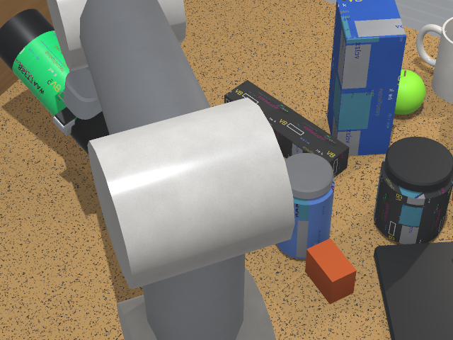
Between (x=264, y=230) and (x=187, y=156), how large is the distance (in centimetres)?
7.4

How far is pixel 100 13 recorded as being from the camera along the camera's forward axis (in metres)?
0.782

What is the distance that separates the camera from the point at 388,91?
106.7 cm

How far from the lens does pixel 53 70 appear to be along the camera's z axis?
3.490ft

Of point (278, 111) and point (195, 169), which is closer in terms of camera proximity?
point (195, 169)

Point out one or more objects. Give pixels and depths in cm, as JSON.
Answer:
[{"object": "jar", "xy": [413, 190], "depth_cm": 97.3}, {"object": "mug", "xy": [443, 59], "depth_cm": 117.9}]

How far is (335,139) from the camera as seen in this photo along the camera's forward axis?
1.112 metres

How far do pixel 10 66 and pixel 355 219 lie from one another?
0.468m

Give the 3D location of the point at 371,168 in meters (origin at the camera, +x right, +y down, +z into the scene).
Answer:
(0.187, -0.001, 1.130)

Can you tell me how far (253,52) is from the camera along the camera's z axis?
1.296 metres

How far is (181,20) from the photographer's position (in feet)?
2.792

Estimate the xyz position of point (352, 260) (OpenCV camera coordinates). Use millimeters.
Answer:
(148, 106, 1031)

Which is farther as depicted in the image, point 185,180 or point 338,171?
point 338,171

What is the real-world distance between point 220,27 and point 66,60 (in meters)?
0.491

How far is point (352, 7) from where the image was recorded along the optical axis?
1.045 meters

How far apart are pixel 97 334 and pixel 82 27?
353mm

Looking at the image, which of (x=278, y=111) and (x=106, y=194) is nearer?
(x=106, y=194)

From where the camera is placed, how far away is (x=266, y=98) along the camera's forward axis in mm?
1169
